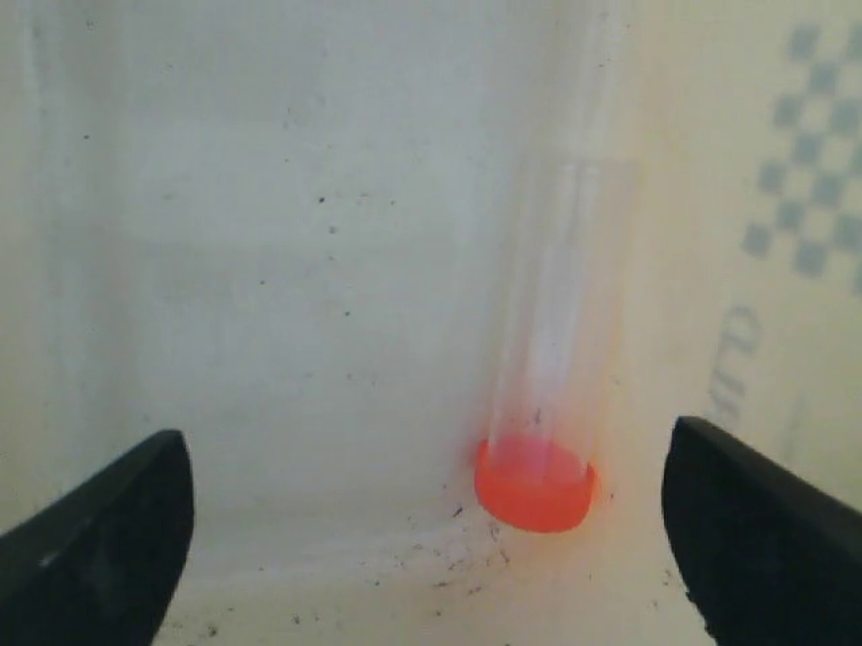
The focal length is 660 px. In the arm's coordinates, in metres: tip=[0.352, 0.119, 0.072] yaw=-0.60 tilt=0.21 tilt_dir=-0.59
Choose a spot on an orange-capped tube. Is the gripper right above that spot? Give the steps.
Orange-capped tube: at (539, 486)
Going straight down, the gripper lands at: (372, 321)
Error right in the picture ~ 0.045 m
Error up in the picture ~ -0.046 m
Picture right, in the arm's axes = (cos(yaw), sin(yaw)) = (cos(-0.60), sin(-0.60)) = (0.825, -0.565)
Picture up, in the arm's axes = (-sin(yaw), cos(yaw)) = (0.565, 0.825)
Move = error right * picture right + error up * picture up = 0.045 * (0.825, -0.565) + (-0.046) * (0.565, 0.825) = (0.011, -0.063) m
Target = tip + move = (0.352, 0.119) + (0.011, -0.063) = (0.363, 0.056) m
Distance to move = sqrt(0.011**2 + (-0.063)**2) = 0.064 m
Lined up (within 0.02 m)? 0.064 >= 0.02, so no
